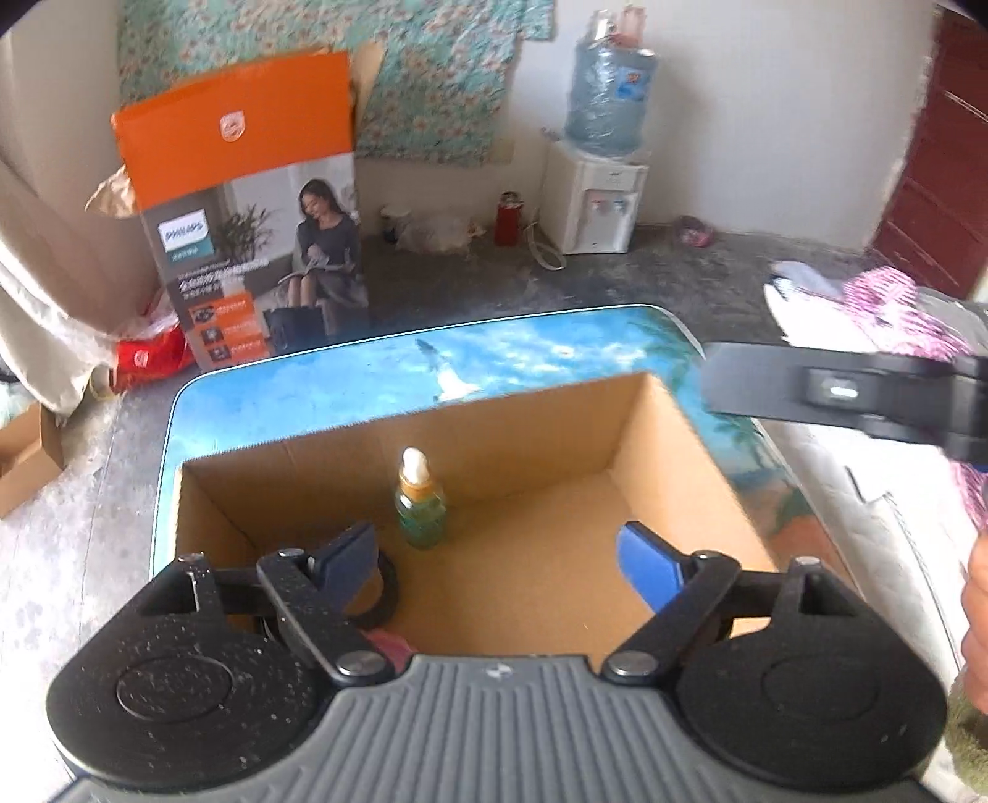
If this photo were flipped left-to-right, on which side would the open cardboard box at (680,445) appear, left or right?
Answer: left
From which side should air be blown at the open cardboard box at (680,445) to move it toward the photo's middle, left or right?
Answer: right
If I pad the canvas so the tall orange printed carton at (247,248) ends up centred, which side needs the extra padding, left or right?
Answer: left
